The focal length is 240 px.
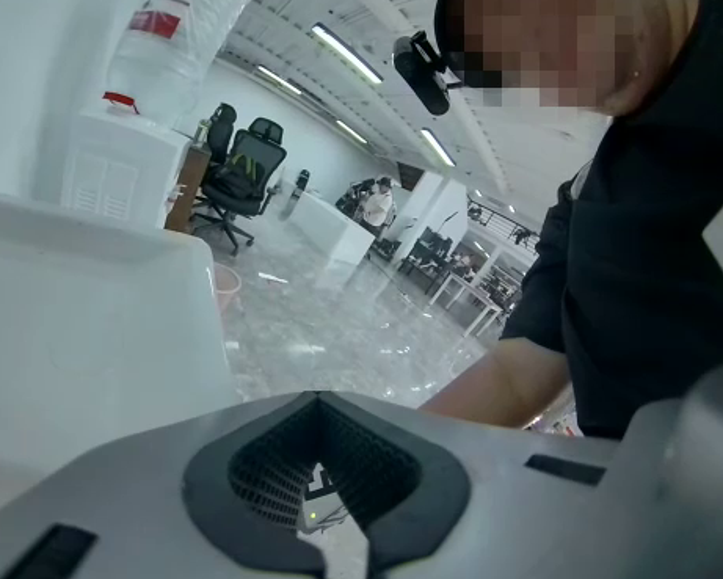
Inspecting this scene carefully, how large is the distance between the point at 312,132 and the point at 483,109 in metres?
3.865

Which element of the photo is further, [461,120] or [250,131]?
[461,120]

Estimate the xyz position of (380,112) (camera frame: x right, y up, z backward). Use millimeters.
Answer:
(540, 3792, -4421)

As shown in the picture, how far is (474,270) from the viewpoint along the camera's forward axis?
18.893 ft

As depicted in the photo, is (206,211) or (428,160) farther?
(428,160)

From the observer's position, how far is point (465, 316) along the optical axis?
5.244 metres

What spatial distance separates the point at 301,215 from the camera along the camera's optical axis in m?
4.097

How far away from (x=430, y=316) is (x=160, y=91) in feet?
14.171

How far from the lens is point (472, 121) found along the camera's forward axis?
297.1cm

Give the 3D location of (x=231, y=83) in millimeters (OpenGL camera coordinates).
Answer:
(-2631, 4515, -3601)

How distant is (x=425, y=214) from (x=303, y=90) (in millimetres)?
4112

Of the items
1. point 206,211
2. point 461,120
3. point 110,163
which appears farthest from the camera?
point 461,120

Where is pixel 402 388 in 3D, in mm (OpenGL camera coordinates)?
(376, -870, -2051)

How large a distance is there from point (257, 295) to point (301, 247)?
5.523 feet

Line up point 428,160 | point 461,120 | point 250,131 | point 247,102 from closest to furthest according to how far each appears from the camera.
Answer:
1. point 250,131
2. point 461,120
3. point 247,102
4. point 428,160

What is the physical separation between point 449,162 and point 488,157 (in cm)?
89.2

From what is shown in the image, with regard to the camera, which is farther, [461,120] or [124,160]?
[461,120]

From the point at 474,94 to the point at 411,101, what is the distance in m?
1.391

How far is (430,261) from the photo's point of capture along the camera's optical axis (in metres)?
5.633

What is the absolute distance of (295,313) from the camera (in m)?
2.025

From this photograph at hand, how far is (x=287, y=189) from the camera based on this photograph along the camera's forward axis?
521.4 centimetres

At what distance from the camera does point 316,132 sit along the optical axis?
495.2 centimetres

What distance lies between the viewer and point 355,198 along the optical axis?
481.2cm
